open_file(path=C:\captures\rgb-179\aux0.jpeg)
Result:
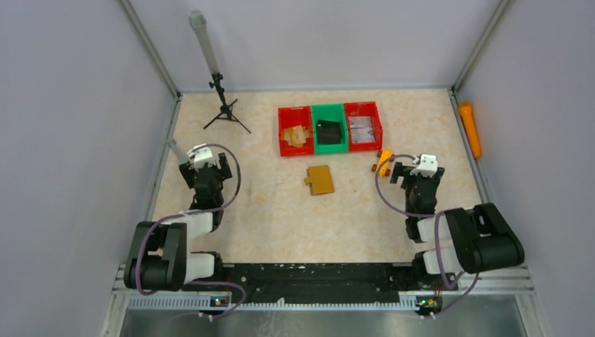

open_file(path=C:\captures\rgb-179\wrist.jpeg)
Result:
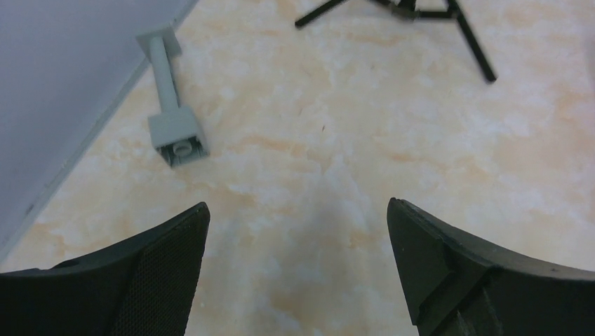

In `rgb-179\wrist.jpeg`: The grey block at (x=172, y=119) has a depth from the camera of twenty-two centimetres.
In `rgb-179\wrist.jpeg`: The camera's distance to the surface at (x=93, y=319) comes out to six centimetres.
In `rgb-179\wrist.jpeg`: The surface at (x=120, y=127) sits twenty-six centimetres from the camera.
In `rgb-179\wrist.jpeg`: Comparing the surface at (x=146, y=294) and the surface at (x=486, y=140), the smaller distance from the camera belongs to the surface at (x=146, y=294).
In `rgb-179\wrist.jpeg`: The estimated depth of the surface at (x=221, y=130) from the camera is twenty-five centimetres.
